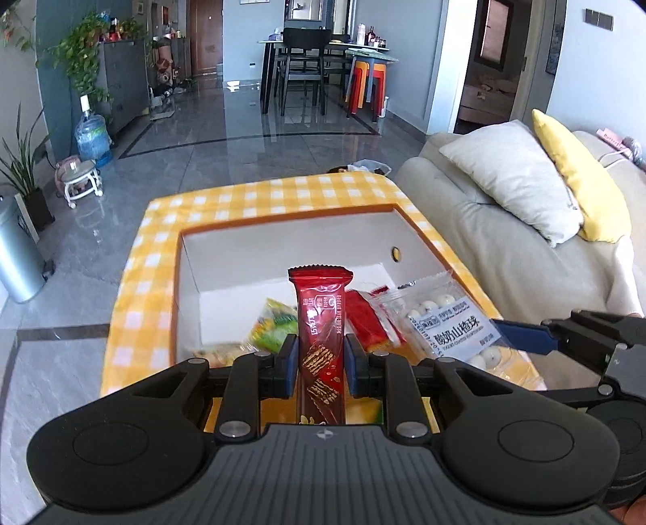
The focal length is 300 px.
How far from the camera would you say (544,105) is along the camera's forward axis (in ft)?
5.94

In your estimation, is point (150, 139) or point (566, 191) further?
point (150, 139)

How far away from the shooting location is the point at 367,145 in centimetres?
208.2

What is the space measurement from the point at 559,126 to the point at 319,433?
1.00 m

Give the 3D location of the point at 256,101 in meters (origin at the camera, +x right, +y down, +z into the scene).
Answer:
(-0.770, -1.900, 2.970)

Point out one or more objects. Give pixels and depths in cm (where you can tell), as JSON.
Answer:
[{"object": "yellow cushion", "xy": [582, 178]}, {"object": "green-yellow packet", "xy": [277, 323], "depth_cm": 32.8}, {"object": "red wafer bar", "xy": [320, 323], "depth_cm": 14.9}, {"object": "red packet", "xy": [365, 319], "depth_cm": 35.3}, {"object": "orange box", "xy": [283, 220], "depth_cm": 36.8}, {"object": "white cushion", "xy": [513, 182], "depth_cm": 60.9}]

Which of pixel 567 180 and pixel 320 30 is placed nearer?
pixel 567 180

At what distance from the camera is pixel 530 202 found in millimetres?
580

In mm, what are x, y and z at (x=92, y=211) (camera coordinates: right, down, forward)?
(-1266, -324, 1264)

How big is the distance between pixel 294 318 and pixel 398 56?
111.81 inches

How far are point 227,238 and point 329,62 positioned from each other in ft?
10.98

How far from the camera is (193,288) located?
36.7 centimetres

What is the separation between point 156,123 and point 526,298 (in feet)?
10.57

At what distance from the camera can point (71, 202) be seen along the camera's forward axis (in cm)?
126.7

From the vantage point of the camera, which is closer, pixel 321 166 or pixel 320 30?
pixel 321 166

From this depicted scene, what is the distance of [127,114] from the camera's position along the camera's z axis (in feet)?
6.98

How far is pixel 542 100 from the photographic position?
5.959ft

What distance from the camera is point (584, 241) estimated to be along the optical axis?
0.59 meters
